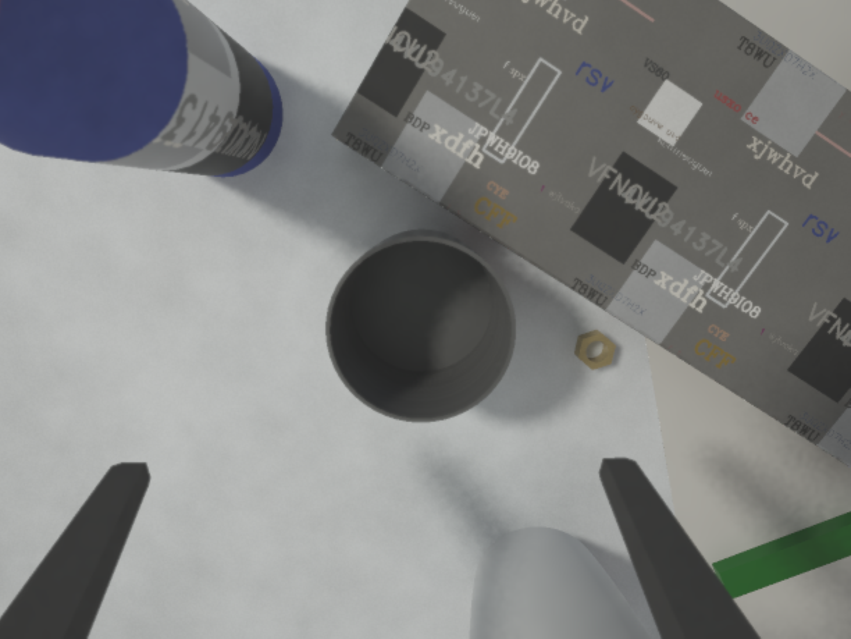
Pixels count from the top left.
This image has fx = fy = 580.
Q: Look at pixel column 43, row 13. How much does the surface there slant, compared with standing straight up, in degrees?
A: 20
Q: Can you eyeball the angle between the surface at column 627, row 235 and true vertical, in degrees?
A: 90
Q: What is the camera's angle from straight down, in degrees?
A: 12
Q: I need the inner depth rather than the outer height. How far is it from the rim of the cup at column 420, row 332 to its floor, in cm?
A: 4.8
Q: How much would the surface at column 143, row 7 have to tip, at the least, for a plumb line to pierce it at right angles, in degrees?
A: 70
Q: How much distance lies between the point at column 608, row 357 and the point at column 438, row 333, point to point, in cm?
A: 6.5
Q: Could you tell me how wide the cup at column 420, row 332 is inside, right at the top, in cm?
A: 5.4
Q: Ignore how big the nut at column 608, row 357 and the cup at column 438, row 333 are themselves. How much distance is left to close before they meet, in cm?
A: 3.5
